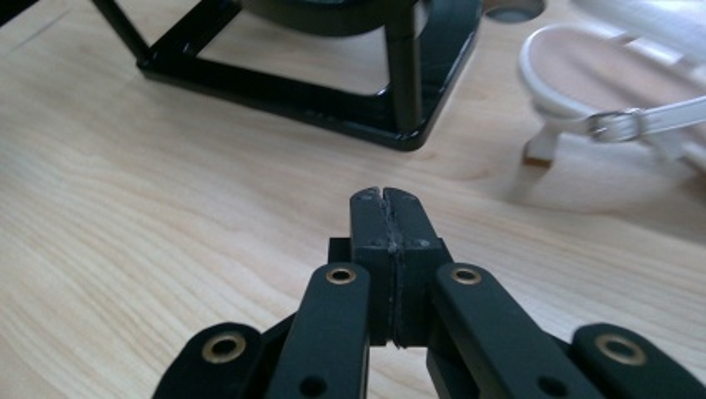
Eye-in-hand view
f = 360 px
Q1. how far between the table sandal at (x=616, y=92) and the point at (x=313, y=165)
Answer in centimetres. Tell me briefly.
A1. Best guess: 16.2 cm.

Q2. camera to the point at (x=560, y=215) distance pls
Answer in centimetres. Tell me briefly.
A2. Estimated at 18.8 cm.

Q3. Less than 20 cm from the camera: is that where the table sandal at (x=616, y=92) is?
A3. yes

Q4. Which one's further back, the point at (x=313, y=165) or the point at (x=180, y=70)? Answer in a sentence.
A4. That would be the point at (x=180, y=70).

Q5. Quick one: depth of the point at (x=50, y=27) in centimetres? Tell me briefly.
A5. Depth: 41.3 cm.

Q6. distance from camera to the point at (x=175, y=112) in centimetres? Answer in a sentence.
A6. It's 29.1 cm away.

